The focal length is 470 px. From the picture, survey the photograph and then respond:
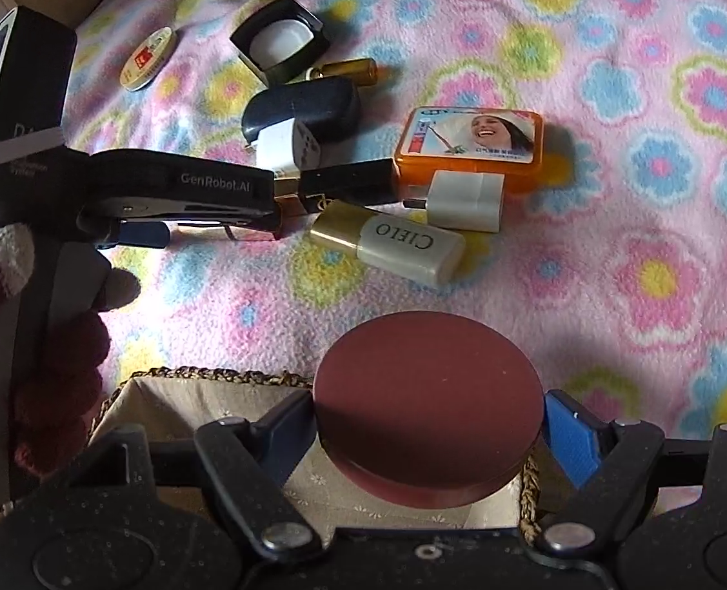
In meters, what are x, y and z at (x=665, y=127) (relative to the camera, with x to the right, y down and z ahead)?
(0.186, -0.106, 0.246)

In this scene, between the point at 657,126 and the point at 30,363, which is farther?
the point at 657,126

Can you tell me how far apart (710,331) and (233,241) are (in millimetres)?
269

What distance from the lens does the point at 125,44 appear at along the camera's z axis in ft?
1.38

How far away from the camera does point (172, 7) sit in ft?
1.44

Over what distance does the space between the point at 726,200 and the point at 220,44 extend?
402 millimetres

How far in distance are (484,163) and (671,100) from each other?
14.4cm

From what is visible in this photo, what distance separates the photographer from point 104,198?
0.16 metres

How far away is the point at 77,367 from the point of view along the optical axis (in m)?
0.17

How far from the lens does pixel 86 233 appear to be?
0.17 meters

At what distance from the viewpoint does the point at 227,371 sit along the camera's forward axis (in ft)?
0.81

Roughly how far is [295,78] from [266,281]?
0.18m

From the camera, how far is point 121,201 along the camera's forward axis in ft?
0.54

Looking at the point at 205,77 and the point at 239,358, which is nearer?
the point at 239,358

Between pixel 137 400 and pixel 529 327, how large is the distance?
21.8 centimetres

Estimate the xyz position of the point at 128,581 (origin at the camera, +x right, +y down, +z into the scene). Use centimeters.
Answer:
(-3.0, 3.4, 4.6)

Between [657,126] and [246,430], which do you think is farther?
[657,126]

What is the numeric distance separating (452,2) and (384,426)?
0.33m

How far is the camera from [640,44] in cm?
27.1

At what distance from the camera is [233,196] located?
19.6 cm

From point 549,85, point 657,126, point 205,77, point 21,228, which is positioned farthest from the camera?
point 205,77

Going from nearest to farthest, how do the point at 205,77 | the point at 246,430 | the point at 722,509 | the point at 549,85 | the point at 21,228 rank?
the point at 722,509
the point at 246,430
the point at 21,228
the point at 549,85
the point at 205,77

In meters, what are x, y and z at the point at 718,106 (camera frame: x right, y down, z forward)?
(0.226, -0.124, 0.232)
